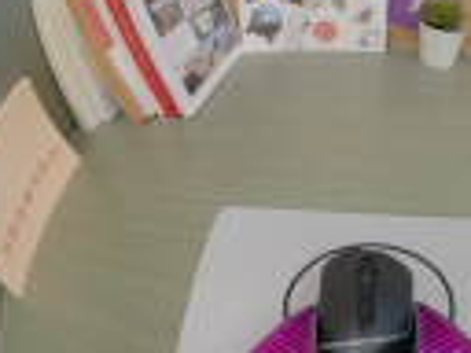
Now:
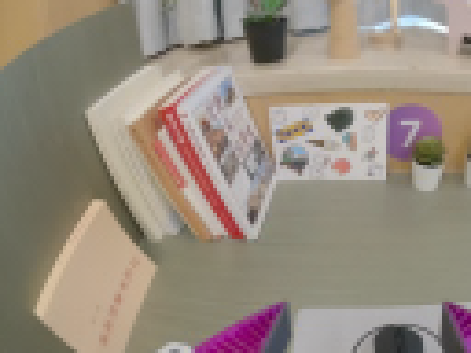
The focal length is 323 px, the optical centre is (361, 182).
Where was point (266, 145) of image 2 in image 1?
[230, 6]
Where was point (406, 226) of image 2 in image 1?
[407, 104]
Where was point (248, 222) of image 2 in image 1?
[185, 92]
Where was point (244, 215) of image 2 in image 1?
[180, 81]
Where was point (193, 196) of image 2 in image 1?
[120, 60]
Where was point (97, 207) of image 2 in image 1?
[20, 86]
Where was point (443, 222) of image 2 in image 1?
[461, 106]
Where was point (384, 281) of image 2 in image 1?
[364, 174]
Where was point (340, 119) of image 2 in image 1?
out of view
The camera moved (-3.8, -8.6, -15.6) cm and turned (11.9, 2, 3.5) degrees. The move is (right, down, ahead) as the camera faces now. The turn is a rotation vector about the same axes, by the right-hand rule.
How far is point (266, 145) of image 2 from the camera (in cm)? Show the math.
In image 1: (230, 6)
Lens distortion: too large to triangulate
Estimated depth ≈ 57.7 cm
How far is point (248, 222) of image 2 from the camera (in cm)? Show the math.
In image 1: (185, 92)
Lens distortion: too large to triangulate
Estimated depth ≈ 47.1 cm
